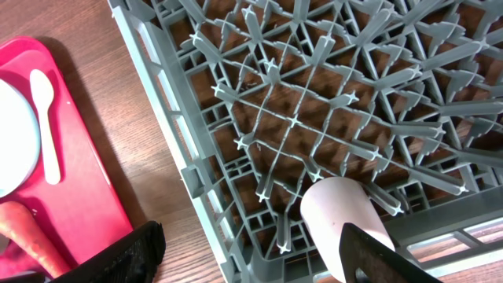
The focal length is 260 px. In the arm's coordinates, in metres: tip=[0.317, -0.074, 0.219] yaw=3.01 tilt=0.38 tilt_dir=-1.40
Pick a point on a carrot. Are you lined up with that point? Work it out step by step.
Carrot: pixel (20, 228)
Going straight down, the gripper lands at: (270, 157)
Offset right in the image ≈ -0.346 m
Offset up in the image ≈ -0.106 m
Image right, in the arm's axes = (cos(yaw), sin(yaw)) = (cos(3.01), sin(3.01)) = (-0.991, 0.131)
Image up, in the arm's axes = (-sin(yaw), cos(yaw)) = (-0.131, -0.991)
Move = offset right × image right + offset up × image up = -0.346 × (-0.991, 0.131) + (-0.106) × (-0.131, -0.991) = (0.357, 0.060) m
New position = tip + move = (0.317, -0.074) + (0.357, 0.060) = (0.674, -0.014) m
Distance to move = √(0.357² + 0.060²) = 0.362 m
Lined up (within 0.02 m)? 0.362 ≥ 0.02, so no
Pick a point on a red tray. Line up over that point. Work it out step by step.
Red tray: pixel (75, 207)
Going straight down, the gripper lands at: (270, 157)
Offset right in the image ≈ -0.284 m
Offset up in the image ≈ -0.083 m
Image right, in the arm's axes = (cos(yaw), sin(yaw)) = (cos(3.01), sin(3.01)) = (-0.991, 0.131)
Image up, in the arm's axes = (-sin(yaw), cos(yaw)) = (-0.131, -0.991)
Move = offset right × image right + offset up × image up = -0.284 × (-0.991, 0.131) + (-0.083) × (-0.131, -0.991) = (0.292, 0.045) m
New position = tip + move = (0.317, -0.074) + (0.292, 0.045) = (0.609, -0.029) m
Distance to move = √(0.292² + 0.045²) = 0.295 m
Lined up already (within 0.02 m)? 0.295 ≥ 0.02, so no
